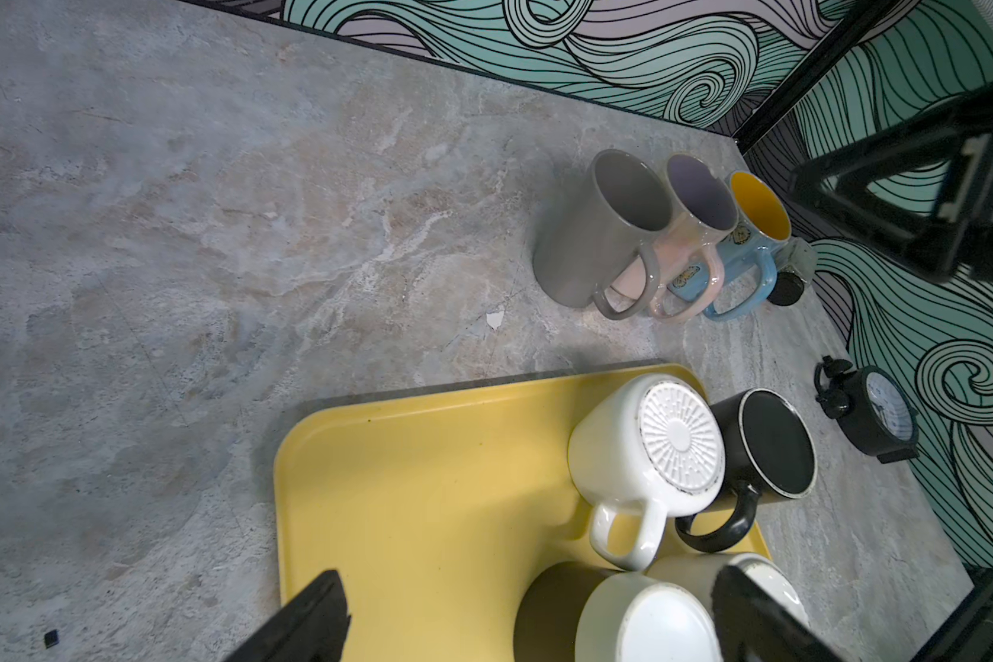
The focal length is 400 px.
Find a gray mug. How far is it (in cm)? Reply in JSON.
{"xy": [577, 264], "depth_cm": 34.9}
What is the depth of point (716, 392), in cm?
44.5
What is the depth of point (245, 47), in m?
0.359
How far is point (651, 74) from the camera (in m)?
0.607
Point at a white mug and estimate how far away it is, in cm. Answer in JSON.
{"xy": [644, 446], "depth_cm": 25.5}
